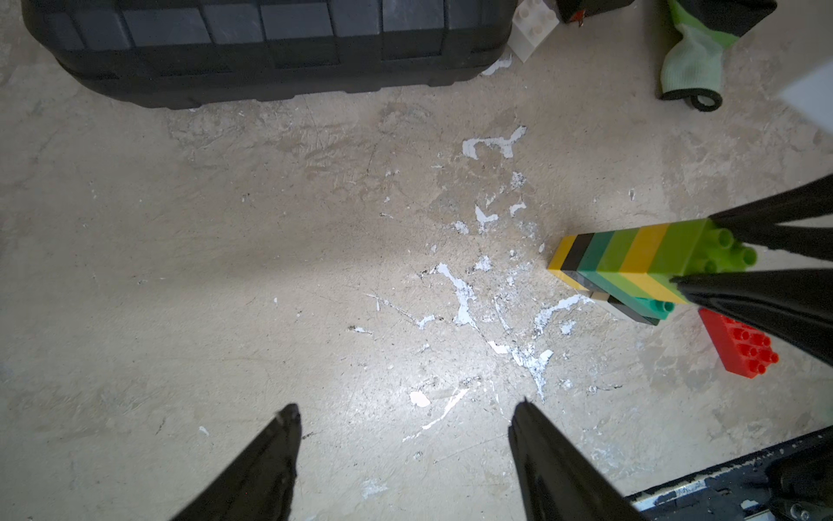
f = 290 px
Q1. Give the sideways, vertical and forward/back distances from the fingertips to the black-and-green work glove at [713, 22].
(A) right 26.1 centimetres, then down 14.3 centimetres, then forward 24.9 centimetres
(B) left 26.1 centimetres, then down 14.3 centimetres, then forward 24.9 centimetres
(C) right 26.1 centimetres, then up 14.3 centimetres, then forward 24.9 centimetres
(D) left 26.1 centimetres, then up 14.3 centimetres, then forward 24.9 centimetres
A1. C

